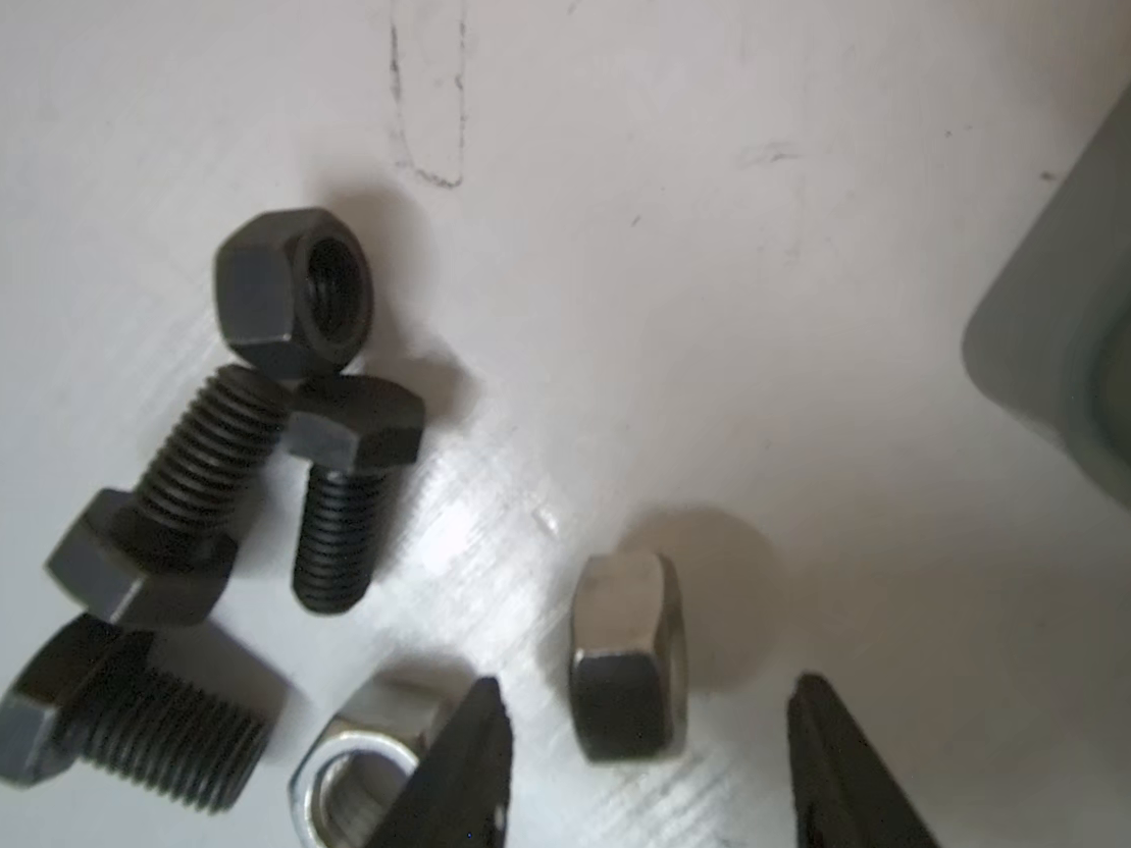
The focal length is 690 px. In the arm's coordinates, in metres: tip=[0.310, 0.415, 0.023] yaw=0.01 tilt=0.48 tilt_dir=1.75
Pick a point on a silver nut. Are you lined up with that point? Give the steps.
Silver nut: pixel (626, 657)
Where the gripper would land: (638, 727)
Error right in the picture ≈ -0.001 m
Error up in the picture ≈ 0.013 m
Picture right, in the arm's axes = (cos(yaw), sin(yaw)) = (cos(0.01), sin(0.01)) = (1.000, 0.010)
Picture up, in the arm's axes = (-sin(yaw), cos(yaw)) = (-0.010, 1.000)
Move = error right × picture right + error up × picture up = -0.001 × (1.000, 0.010) + 0.013 × (-0.010, 1.000) = (-0.001, 0.013) m
Target = tip + move = (0.310, 0.415) + (-0.001, 0.013) = (0.309, 0.428) m
Distance to move = √((-0.001)² + 0.013²) = 0.013 m
Lined up (within 0.02 m)? 0.013 < 0.02, so yes
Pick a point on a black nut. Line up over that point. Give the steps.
Black nut: pixel (294, 290)
Where the gripper would land: (638, 727)
Error right in the picture ≈ -0.046 m
Error up in the picture ≈ 0.056 m
Picture right, in the arm's axes = (cos(yaw), sin(yaw)) = (cos(0.01), sin(0.01)) = (1.000, 0.010)
Picture up, in the arm's axes = (-sin(yaw), cos(yaw)) = (-0.010, 1.000)
Move = error right × picture right + error up × picture up = -0.046 × (1.000, 0.010) + 0.056 × (-0.010, 1.000) = (-0.047, 0.056) m
Target = tip + move = (0.310, 0.415) + (-0.047, 0.056) = (0.263, 0.471) m
Distance to move = √((-0.047)² + 0.056²) = 0.073 m
Lined up to begin with (within 0.02 m)? 0.073 ≥ 0.02, so no
